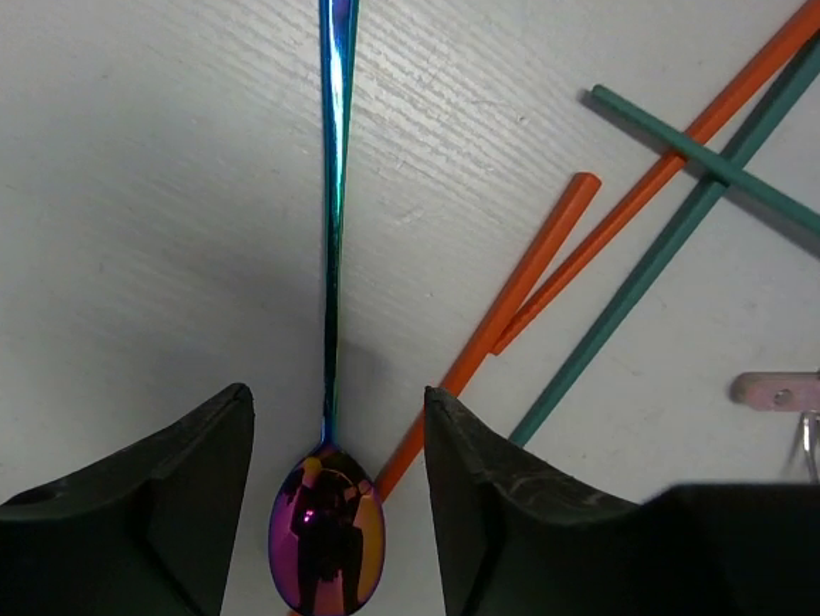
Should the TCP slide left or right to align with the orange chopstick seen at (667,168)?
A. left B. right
B
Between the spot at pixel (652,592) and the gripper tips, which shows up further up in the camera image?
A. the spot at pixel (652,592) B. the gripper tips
B
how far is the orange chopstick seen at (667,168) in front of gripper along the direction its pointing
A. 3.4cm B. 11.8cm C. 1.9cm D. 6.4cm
D
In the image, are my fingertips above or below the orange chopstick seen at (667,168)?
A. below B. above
A
